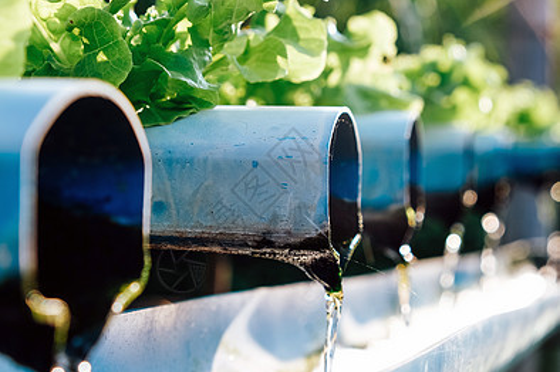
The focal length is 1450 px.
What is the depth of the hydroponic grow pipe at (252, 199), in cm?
50.9
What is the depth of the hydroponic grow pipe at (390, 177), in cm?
71.6
